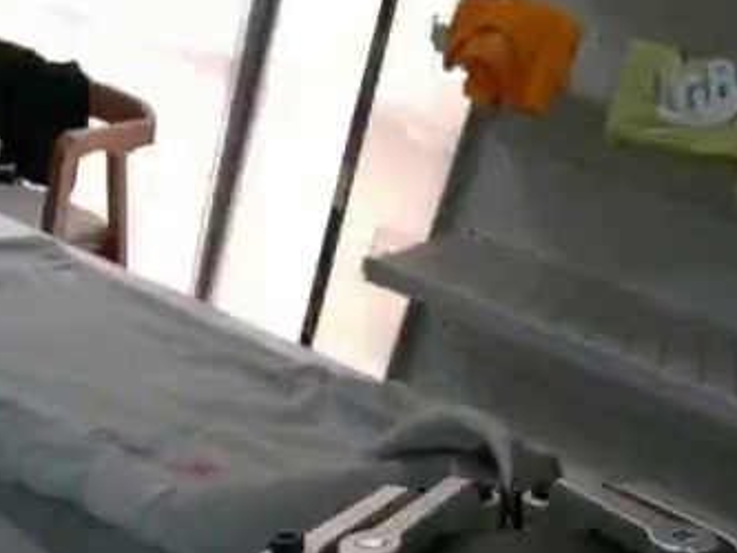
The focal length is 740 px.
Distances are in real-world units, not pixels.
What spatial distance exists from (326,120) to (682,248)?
93.6cm

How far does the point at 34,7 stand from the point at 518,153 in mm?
1594

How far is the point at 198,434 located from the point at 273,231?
1544 millimetres

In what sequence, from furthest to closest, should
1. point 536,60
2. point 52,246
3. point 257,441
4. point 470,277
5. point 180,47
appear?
1. point 180,47
2. point 470,277
3. point 536,60
4. point 52,246
5. point 257,441

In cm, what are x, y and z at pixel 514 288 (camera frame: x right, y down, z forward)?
(24.4, 2.0, 119.5)

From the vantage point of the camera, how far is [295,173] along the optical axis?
1.912 meters

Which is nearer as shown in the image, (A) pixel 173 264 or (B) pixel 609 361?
(B) pixel 609 361

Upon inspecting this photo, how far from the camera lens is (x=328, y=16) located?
5.973 ft

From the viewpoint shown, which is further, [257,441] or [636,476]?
[636,476]

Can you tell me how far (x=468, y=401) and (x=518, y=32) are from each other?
0.759 m

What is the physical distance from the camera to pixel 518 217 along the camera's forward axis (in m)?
1.425

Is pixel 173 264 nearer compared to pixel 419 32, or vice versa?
pixel 419 32

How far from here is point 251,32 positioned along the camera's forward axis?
191.7cm

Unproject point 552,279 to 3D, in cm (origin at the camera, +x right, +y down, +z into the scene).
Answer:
(33.5, 0.6, 130.1)

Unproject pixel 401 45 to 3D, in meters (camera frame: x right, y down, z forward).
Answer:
(0.084, -0.531, 1.724)

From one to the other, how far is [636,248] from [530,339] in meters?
0.416

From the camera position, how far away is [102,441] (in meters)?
0.404

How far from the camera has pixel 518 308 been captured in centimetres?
109.4

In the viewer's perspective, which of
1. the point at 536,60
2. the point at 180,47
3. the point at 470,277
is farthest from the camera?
the point at 180,47

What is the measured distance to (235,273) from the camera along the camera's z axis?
6.680 feet

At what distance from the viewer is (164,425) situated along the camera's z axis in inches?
17.39

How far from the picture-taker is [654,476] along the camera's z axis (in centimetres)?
132.9

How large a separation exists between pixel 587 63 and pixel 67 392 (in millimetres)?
825
